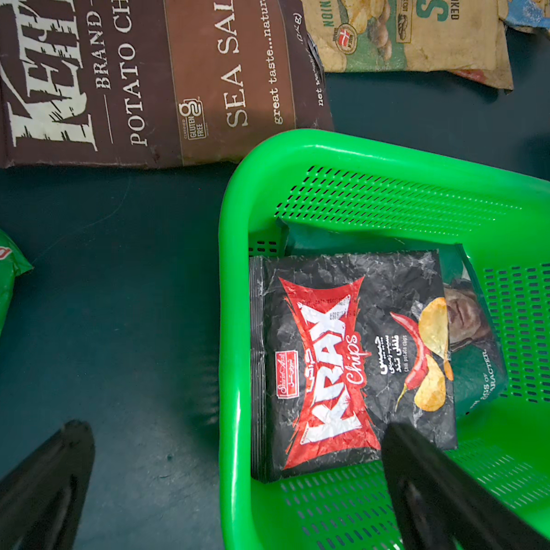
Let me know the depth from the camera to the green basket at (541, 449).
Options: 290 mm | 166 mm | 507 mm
290 mm
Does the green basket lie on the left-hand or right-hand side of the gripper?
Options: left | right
right
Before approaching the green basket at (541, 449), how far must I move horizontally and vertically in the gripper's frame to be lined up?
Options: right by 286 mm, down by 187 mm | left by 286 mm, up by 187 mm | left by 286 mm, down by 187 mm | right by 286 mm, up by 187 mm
right by 286 mm, down by 187 mm
